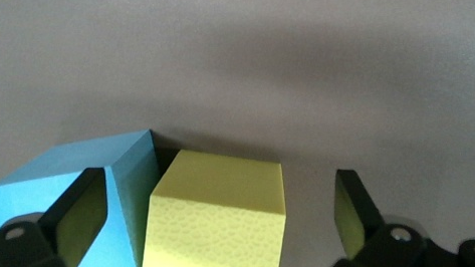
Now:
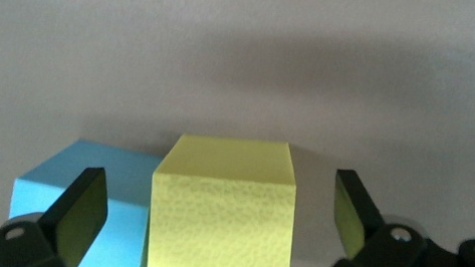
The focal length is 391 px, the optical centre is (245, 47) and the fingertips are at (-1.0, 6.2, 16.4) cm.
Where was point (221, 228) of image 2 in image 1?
[213, 250]
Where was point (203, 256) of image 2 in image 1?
out of view
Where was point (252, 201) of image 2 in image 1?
[244, 227]
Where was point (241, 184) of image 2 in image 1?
[234, 210]
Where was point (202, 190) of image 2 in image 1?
[196, 214]
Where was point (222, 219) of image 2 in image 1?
[214, 242]
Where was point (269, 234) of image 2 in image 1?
[258, 258]
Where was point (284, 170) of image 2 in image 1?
[276, 197]
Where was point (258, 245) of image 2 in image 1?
out of view
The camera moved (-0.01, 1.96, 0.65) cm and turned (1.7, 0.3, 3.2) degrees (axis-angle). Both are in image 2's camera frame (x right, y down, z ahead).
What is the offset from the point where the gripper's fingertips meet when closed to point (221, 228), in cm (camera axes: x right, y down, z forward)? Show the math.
Same point in image 1: (213, 250)
Lens distortion: small
With the camera's turn undone = (213, 250) rotated by (-1.7, -0.3, -3.2) degrees = (222, 267)
Shift in y = 267 - 228 = 39 px
Pixels from centre = 267 - 47 = 220 px
Depth = (focal length · move down - pixels from centre · move ahead) / shift = (391 · 1.96 - 220 · 0.65) / 39 = (766.36 - 143) / 39 = 623.36 / 39 = 16.0 cm
Right of the camera = (x - centre x) · depth / focal length = (221 - 245) · 16.0 / 391 = -1.0 cm
Down from the camera = (y - centre y) · depth / focal length = (228 - 47) · 16.0 / 391 = 7.4 cm
From the fingertips = (right, down, depth) - fingertips = (-1.0, 7.4, 16.0) - (-1.0, 6.2, 16.4) = (0.0, 1.2, -0.4) cm
Between the fingers? maybe
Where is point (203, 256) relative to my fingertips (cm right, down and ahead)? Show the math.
Same point in image 1: out of view, so can't triangulate
Depth by eye ≈ 16.0 cm
Right of the camera = (x - centre x) · depth / focal length = (203 - 245) · 16.0 / 391 = -1.7 cm
Down from the camera = (y - centre y) · depth / focal length = (256 - 47) · 16.0 / 391 = 8.6 cm
From the fingertips = (right, down, depth) - fingertips = (-1.7, 8.6, 16.0) - (-1.0, 6.2, 16.4) = (-0.7, 2.4, -0.4) cm
Between the fingers? no
